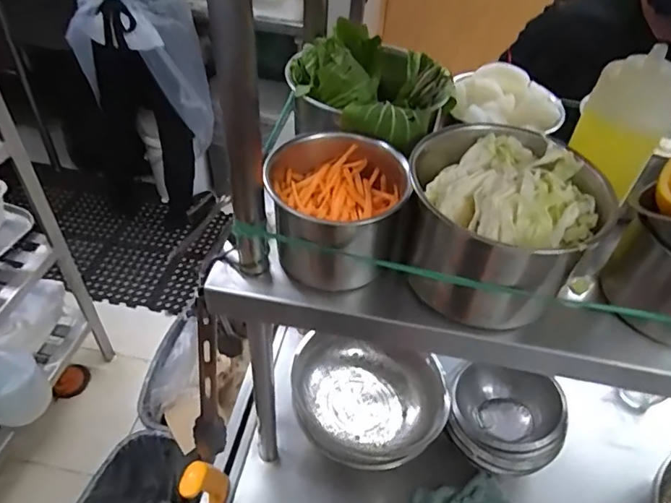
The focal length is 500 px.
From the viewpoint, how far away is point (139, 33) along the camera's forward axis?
1.405 meters

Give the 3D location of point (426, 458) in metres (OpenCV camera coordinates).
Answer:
(0.142, 0.322, 0.772)

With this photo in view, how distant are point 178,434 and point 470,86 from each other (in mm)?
907

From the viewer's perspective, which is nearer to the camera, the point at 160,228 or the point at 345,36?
the point at 345,36

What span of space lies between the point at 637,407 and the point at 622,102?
61.8 cm

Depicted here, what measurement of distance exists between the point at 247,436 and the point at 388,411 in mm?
209

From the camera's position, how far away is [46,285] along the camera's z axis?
1.398 metres

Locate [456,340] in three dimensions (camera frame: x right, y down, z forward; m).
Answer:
(0.104, 0.076, 0.424)

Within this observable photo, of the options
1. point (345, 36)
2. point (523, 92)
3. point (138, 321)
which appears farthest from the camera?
point (138, 321)

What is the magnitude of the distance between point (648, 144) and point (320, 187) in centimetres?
27.1

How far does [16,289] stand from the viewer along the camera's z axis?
1217mm

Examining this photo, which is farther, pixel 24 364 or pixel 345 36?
pixel 24 364

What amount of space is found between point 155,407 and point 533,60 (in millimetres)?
1043

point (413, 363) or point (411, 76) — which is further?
point (413, 363)

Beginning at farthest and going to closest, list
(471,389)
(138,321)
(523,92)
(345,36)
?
(138,321) > (471,389) > (523,92) > (345,36)

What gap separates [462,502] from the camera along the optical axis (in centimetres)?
66.6

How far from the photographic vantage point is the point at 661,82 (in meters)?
0.367

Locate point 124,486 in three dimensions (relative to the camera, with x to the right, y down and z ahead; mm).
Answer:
(-432, 484, 1035)

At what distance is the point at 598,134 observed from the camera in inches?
16.05

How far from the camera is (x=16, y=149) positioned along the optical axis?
1.092 meters

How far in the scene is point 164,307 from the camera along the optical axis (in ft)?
5.886

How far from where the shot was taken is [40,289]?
138.5 cm

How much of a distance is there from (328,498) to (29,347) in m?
1.026
